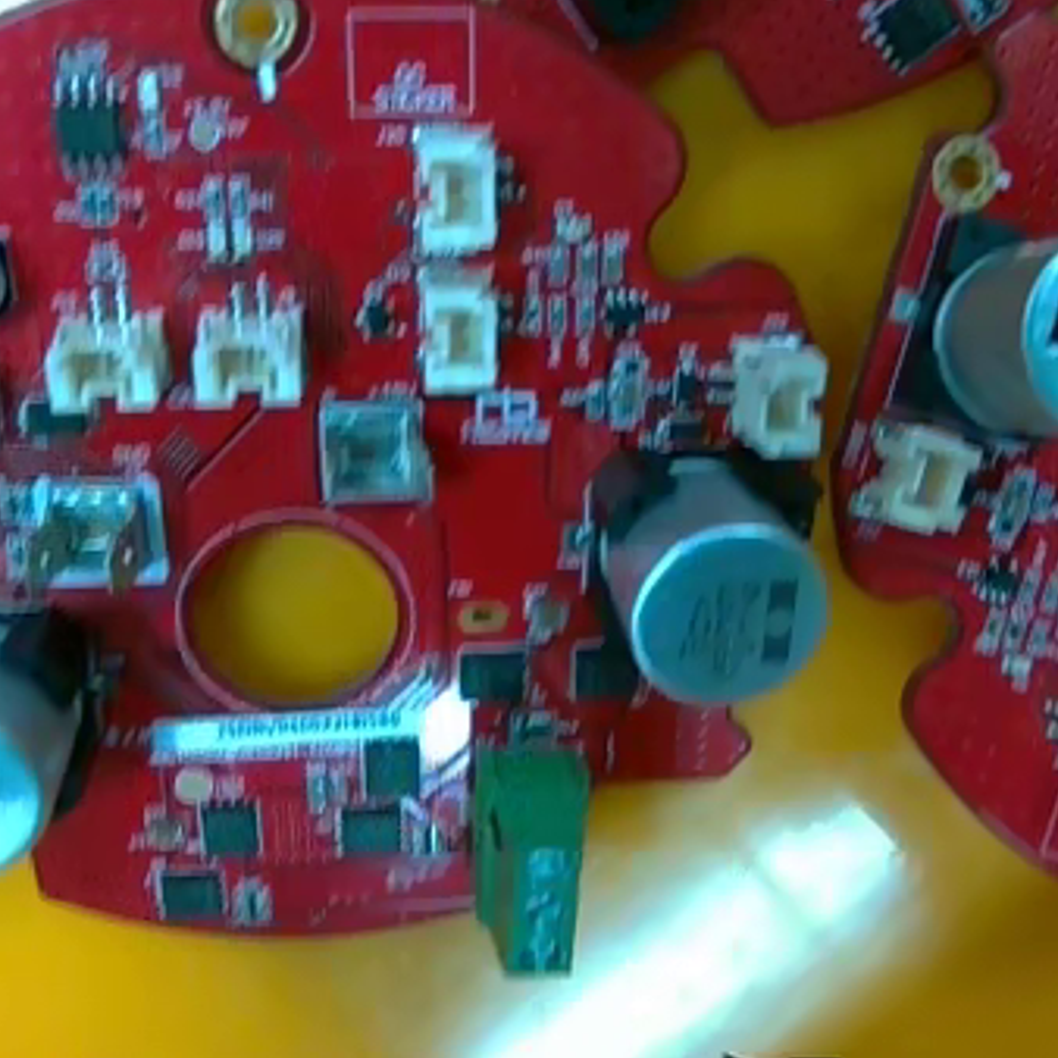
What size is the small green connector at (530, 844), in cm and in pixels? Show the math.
Actual size: about 2.0 cm
Edge pixels: (530, 749), (530, 975)
Size in pixels = 975 - 749 = 226 px
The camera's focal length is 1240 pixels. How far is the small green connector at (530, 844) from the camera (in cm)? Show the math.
Distance from the camera = focal length * actual size / size in pixels = 1240 * 2.0 / 226 = 11.0 cm
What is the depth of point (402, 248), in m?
0.099
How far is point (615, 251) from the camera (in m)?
0.100
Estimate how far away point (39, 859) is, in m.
0.120
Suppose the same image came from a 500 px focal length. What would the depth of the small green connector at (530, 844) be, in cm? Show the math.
Distance from the camera = focal length * actual size / size in pixels = 500 * 2.0 / 226 = 4.4 cm
